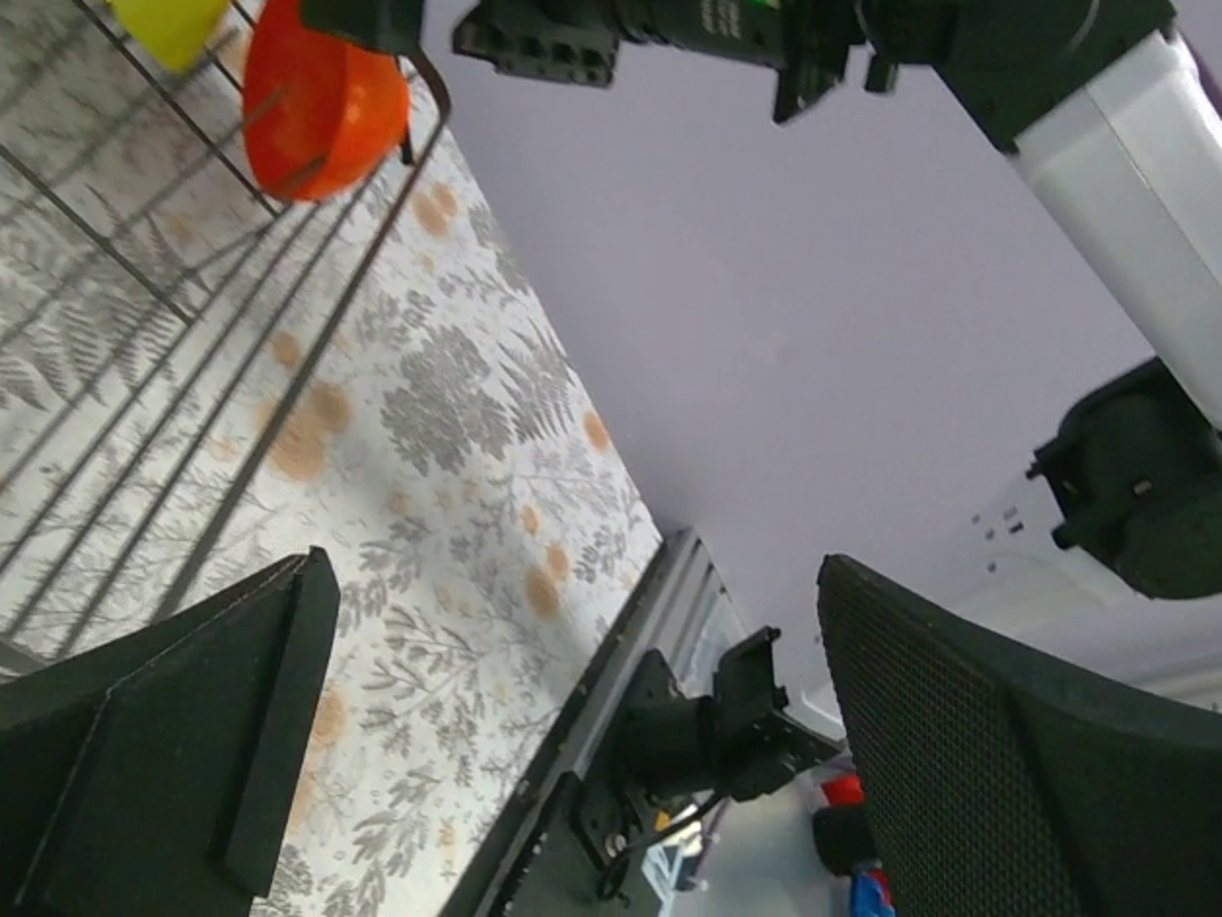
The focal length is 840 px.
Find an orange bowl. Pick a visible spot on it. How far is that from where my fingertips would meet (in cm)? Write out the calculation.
Where the fingertips would meet: pixel (569, 564), depth ≈ 14.9 cm
Orange bowl: pixel (322, 90), depth ≈ 40.1 cm
Ahead = object depth − fingertip depth = 40.1 − 14.9 = 25.2 cm
Right of the fingertips ≈ -12.3 cm
Down from the fingertips ≈ -19.6 cm
Straight-line distance = √(ahead² + right² + down²) = √(25.2² + (-12.3)² + (-19.6)²) = 34.2 cm
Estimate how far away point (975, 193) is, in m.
0.689
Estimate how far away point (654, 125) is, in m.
0.746
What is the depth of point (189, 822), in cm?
9.5
